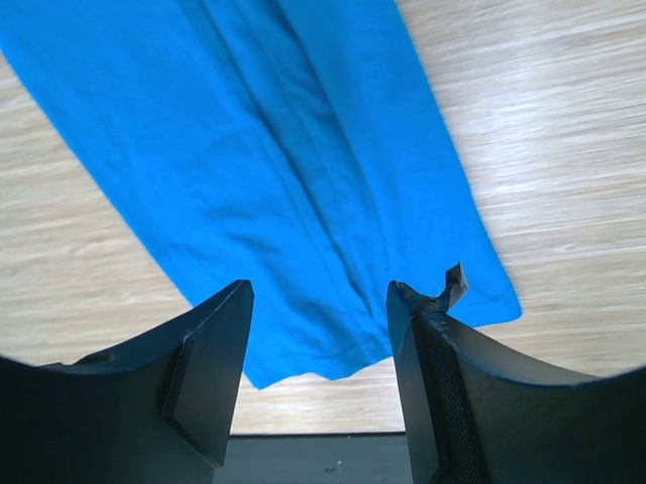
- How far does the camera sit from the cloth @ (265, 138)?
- 23.2 centimetres
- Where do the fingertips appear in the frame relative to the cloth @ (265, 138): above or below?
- below
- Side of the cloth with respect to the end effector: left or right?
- left
